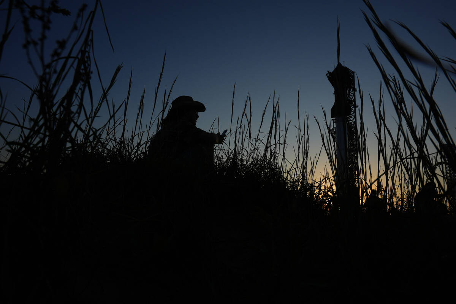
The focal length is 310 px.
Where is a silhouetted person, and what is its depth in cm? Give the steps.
Pixel: (184, 138)
Edges: (179, 96), (190, 171)
Span in the image = √((190 - 179)² + (171 - 96)²) = 76 px
Physical span ≈ 70.3 cm
Distance = focal length · physical span / span in the image = 310 · 70.3 / 76 = 286.8 cm
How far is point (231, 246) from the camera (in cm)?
130.1
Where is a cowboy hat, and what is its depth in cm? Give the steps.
Pixel: (187, 104)
Edges: (172, 101), (205, 106)
Span in the image = √((205 - 172)² + (106 - 101)²) = 33 px
Physical span ≈ 36.7 cm
Distance = focal length · physical span / span in the image = 310 · 36.7 / 33 = 344.8 cm
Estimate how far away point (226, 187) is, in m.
1.68
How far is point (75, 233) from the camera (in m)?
0.99
